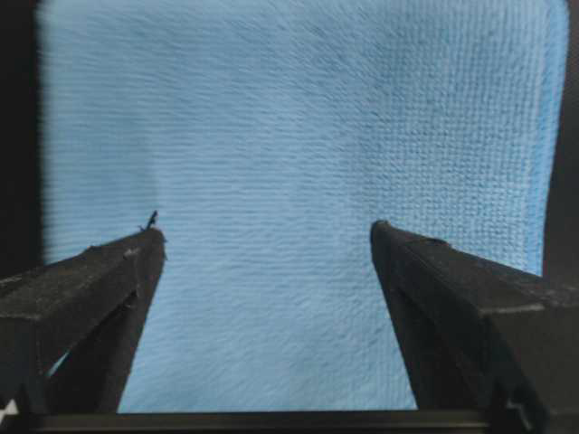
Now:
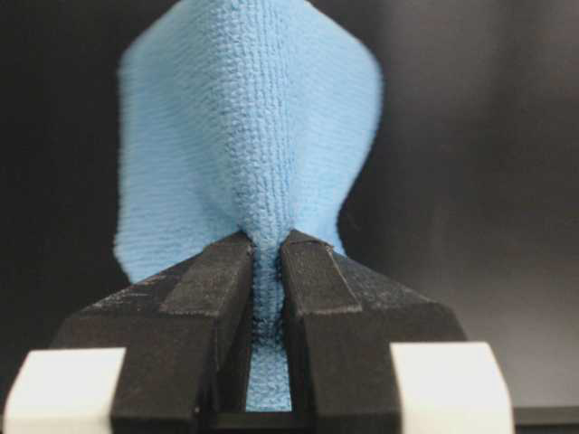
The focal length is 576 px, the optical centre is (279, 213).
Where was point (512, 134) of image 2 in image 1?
out of view
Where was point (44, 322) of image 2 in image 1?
out of view
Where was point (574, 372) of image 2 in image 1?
out of view
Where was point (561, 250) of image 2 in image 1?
out of view
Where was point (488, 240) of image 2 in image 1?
out of view
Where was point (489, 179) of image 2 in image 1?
out of view
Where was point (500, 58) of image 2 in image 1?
out of view
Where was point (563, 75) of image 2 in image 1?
out of view
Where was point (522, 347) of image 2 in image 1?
out of view
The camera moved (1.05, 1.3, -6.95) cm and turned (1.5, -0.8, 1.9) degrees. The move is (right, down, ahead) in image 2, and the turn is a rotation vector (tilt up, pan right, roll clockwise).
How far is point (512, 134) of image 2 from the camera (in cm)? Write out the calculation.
Same point in image 1: out of view, so can't triangulate
Depth by eye ≈ 24.2 cm
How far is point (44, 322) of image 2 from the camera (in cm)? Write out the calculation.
Same point in image 1: out of view, so can't triangulate
Depth by eye ≈ 25.3 cm
